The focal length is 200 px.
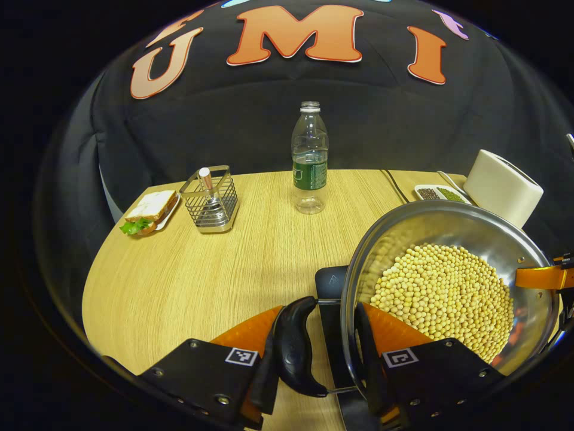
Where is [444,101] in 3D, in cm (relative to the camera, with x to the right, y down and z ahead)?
(41.1, -37.2, 29.7)

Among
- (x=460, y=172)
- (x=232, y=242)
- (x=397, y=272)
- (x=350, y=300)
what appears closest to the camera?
(x=350, y=300)

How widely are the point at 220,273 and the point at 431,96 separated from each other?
0.660 m

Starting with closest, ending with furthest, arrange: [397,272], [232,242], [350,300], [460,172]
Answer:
1. [350,300]
2. [397,272]
3. [232,242]
4. [460,172]

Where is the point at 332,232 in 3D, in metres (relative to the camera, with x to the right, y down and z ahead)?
(0.071, 0.030, 0.289)

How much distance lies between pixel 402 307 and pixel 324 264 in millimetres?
124

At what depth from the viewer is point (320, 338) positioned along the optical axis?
0.164 meters

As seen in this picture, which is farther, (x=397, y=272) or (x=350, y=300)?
(x=397, y=272)

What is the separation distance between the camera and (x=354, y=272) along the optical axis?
0.121 metres

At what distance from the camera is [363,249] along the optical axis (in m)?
0.134

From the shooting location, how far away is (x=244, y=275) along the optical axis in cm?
23.9

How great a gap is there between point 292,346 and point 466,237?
0.789 feet

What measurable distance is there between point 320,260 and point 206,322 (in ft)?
0.584

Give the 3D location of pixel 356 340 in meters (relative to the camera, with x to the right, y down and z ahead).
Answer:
(0.036, 0.084, 0.084)

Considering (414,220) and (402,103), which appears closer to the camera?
(414,220)

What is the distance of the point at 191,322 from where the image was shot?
0.180m

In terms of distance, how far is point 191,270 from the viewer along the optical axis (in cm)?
24.7

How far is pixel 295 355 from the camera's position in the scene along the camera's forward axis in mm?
74

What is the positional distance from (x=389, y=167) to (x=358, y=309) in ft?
1.754

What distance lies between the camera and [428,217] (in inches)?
6.49

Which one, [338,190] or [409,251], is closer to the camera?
[409,251]

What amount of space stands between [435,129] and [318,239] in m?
0.506

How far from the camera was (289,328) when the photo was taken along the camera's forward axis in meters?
0.096
